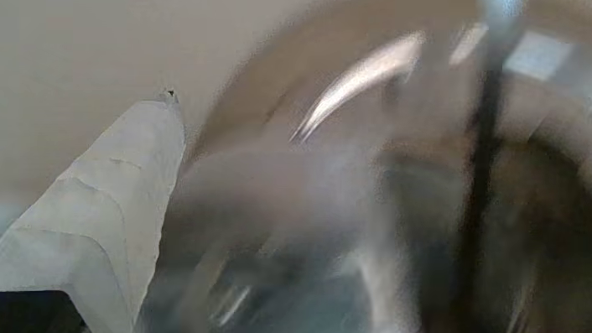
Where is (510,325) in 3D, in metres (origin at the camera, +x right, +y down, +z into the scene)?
(0.104, 0.076, 0.259)

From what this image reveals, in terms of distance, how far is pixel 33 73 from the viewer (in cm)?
29.2

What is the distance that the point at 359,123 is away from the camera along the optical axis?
27.6 cm

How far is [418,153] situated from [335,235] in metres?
0.060

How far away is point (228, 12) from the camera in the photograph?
0.294 metres

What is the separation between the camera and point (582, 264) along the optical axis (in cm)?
26.3

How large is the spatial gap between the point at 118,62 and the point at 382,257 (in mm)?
169

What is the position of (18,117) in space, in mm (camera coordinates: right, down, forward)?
(-140, -26, 288)

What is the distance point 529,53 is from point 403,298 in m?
0.145

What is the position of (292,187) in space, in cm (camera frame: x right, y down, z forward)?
(-0.1, 1.0, 26.7)

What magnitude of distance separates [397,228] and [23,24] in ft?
0.732

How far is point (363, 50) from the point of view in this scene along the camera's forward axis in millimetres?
284

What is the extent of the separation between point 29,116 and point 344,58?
0.163 metres

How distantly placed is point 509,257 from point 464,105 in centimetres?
8.0

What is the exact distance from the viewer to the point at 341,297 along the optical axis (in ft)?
0.828

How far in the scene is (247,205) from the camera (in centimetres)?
26.5

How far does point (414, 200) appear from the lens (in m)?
0.271

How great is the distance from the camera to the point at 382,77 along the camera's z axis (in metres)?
0.280
